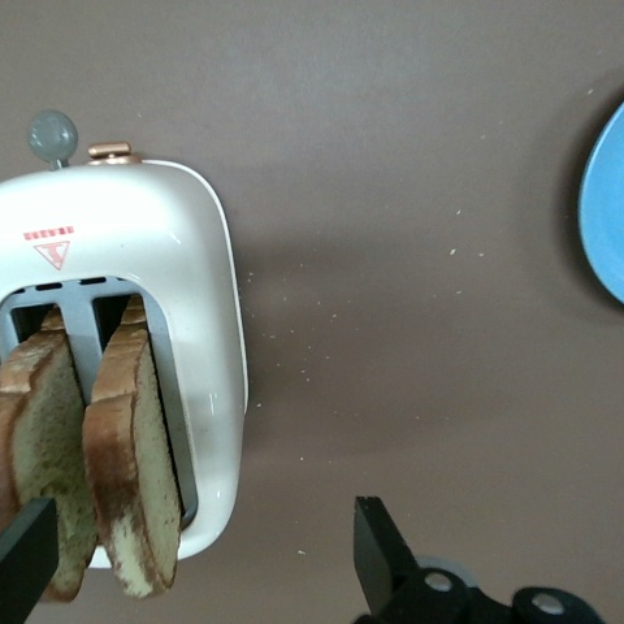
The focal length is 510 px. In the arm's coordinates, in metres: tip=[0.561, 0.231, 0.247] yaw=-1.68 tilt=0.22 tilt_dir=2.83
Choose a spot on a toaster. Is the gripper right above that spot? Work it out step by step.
Toaster: at (77, 239)
Going straight down, the gripper lands at: (231, 360)
Error right in the image ≈ -0.068 m
Error up in the image ≈ 0.074 m
Image right, in the arm's axes = (cos(yaw), sin(yaw)) = (cos(-1.68), sin(-1.68)) = (-0.109, -0.994)
Image up, in the arm's axes = (-sin(yaw), cos(yaw)) = (0.994, -0.109)
Move = error right × image right + error up × image up = -0.068 × (-0.109, -0.994) + 0.074 × (0.994, -0.109) = (0.081, 0.060) m
Target = tip + move = (0.561, 0.231) + (0.081, 0.060) = (0.642, 0.291) m
Length of the move = √(0.081² + 0.060²) = 0.101 m
Lined up (within 0.02 m)? 0.101 ≥ 0.02, so no
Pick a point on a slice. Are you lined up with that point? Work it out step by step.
Slice: at (129, 471)
Going straight down, the gripper lands at: (231, 360)
Error right in the image ≈ -0.033 m
Error up in the image ≈ -0.003 m
Image right, in the arm's axes = (cos(yaw), sin(yaw)) = (cos(-1.68), sin(-1.68)) = (-0.109, -0.994)
Image up, in the arm's axes = (-sin(yaw), cos(yaw)) = (0.994, -0.109)
Move = error right × image right + error up × image up = -0.033 × (-0.109, -0.994) + (-0.003) × (0.994, -0.109) = (0.001, 0.033) m
Target = tip + move = (0.561, 0.231) + (0.001, 0.033) = (0.562, 0.264) m
Length of the move = √(0.001² + 0.033²) = 0.033 m
Lined up (within 0.02 m)? 0.033 ≥ 0.02, so no
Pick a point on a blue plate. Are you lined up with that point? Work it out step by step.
Blue plate: at (615, 200)
Going straight down, the gripper lands at: (231, 360)
Error right in the image ≈ 0.277 m
Error up in the image ≈ 0.076 m
Image right, in the arm's axes = (cos(yaw), sin(yaw)) = (cos(-1.68), sin(-1.68)) = (-0.109, -0.994)
Image up, in the arm's axes = (-sin(yaw), cos(yaw)) = (0.994, -0.109)
Move = error right × image right + error up × image up = 0.277 × (-0.109, -0.994) + 0.076 × (0.994, -0.109) = (0.045, -0.284) m
Target = tip + move = (0.561, 0.231) + (0.045, -0.284) = (0.606, -0.053) m
Length of the move = √(0.045² + (-0.284)²) = 0.288 m
Lined up (within 0.02 m)? 0.288 ≥ 0.02, so no
